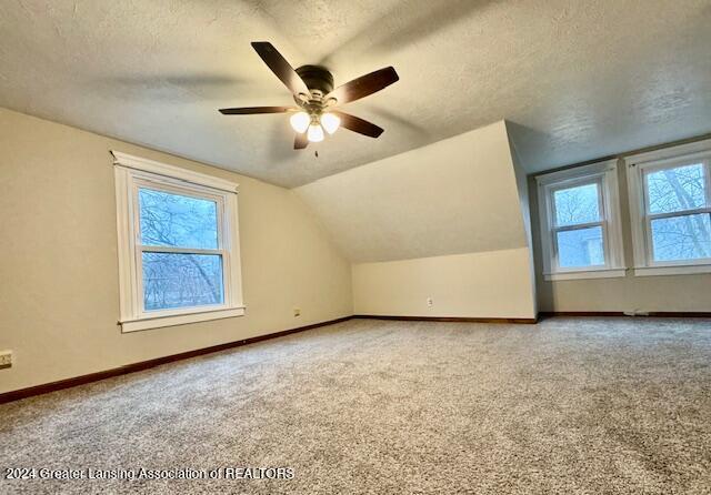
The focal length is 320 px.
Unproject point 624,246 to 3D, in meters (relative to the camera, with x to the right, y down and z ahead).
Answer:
(3.53, -0.01, 4.14)

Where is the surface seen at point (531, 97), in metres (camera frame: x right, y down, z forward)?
(1.45, -1.24, 2.60)

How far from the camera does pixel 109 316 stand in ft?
9.02

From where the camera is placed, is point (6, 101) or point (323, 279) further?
point (323, 279)

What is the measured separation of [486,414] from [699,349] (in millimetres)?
2268

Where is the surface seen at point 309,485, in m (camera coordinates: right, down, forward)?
(-0.17, 0.86, 1.14)

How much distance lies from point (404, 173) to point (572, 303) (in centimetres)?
305

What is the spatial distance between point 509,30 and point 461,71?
393 millimetres

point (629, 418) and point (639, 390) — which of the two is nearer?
point (629, 418)

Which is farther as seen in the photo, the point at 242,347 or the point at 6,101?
the point at 242,347

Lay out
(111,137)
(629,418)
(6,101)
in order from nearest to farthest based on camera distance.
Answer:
(629,418) < (6,101) < (111,137)

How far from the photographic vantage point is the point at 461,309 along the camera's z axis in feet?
15.0

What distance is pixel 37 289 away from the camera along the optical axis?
2416 millimetres

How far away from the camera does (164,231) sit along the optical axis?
10.7 feet

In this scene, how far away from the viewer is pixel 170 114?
8.47 feet

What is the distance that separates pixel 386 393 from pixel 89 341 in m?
2.50

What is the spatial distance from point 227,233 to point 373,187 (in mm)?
1929

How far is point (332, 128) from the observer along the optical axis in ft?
7.20

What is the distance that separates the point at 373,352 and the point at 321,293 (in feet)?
6.85

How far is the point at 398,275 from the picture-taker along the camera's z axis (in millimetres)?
5191

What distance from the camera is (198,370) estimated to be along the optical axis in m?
2.77

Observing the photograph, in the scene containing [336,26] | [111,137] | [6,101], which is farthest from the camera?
[111,137]

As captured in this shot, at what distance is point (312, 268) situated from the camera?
4895 mm
